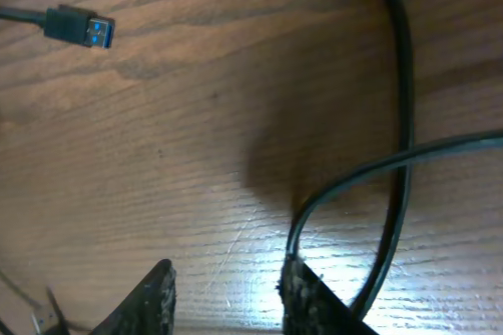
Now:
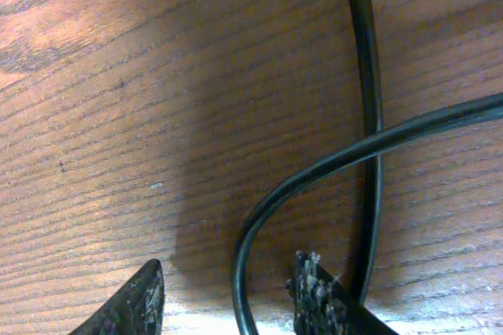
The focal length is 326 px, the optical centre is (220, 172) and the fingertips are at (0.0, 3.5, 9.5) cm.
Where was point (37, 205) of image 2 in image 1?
[137, 181]
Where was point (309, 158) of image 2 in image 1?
[354, 162]
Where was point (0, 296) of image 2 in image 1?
[99, 248]
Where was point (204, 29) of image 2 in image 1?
[283, 60]
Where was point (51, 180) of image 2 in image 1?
[151, 163]
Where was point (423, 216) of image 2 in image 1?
[439, 213]
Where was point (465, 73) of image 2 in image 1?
[480, 110]
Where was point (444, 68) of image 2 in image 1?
[464, 105]
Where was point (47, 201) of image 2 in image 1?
[146, 179]
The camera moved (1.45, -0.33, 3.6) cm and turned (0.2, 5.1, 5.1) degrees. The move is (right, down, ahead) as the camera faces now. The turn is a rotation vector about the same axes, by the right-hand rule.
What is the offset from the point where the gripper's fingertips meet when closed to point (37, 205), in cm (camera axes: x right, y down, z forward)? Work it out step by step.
Same point in image 1: (137, 181)
Lens distortion: small
With the camera's turn undone = (137, 181) rotated by (-0.2, -5.1, -5.1) degrees = (107, 191)
Shift in x = 107 - 37 = 70 px
Pixels from centre = 107 - 220 = -113 px
Depth = (focal length * move right - pixels from centre * move ahead) / shift = (326 * 1.45 - (-113) * 3.6) / 70 = (472.7 - (-406.8)) / 70 = 879.5 / 70 = 12.6 cm
Right of the camera = (x - centre x) * depth / focal length = (37 - 220) * 12.6 / 326 = -7.1 cm
Down from the camera = (y - centre y) * depth / focal length = (205 - 172) * 12.6 / 326 = 1.3 cm
From the fingertips = (right, down, depth) - fingertips = (-7.1, 1.3, 12.6) - (0.0, 3.5, 9.5) = (-7.1, -2.2, 3.1) cm
Between the fingers? no
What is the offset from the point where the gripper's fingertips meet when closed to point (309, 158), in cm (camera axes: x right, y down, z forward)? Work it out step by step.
Same point in image 1: (354, 162)
Lens distortion: small, but the point shifts too little to triangulate reliably
Estimated depth: about 9.5 cm
Right of the camera = (x - centre x) * depth / focal length = (309 - 220) * 9.5 / 326 = 2.6 cm
Down from the camera = (y - centre y) * depth / focal length = (158 - 172) * 9.5 / 326 = -0.4 cm
From the fingertips = (right, down, depth) - fingertips = (2.6, -0.4, 9.5) - (0.0, 3.5, 9.5) = (2.6, -3.9, 0.0) cm
Between the fingers? no
